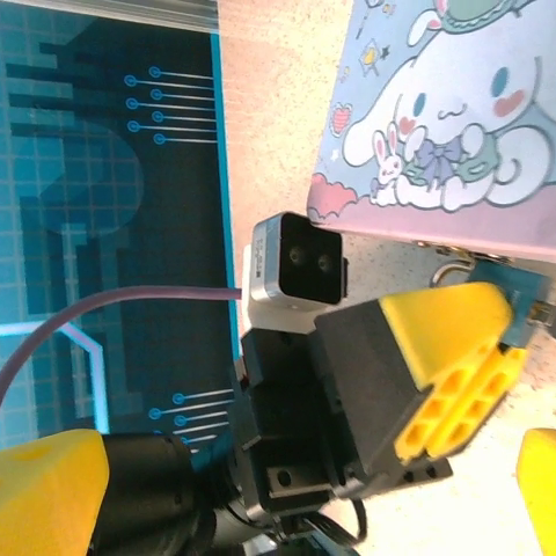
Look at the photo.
Right or left: which direction should I push the padlock at [507, 290] to widen its gap from the photo's centre line?
A: left
B: right
Answer:
B
Pushed sideways the short way to the frame's border, which border does the tin at [534, 104] hit, right or left?
A: left
B: right
Answer:
B
To get the padlock at [507, 290] closer to the gripper, should someone slide it left or right in the camera image?
A: left
B: right
Answer:
A
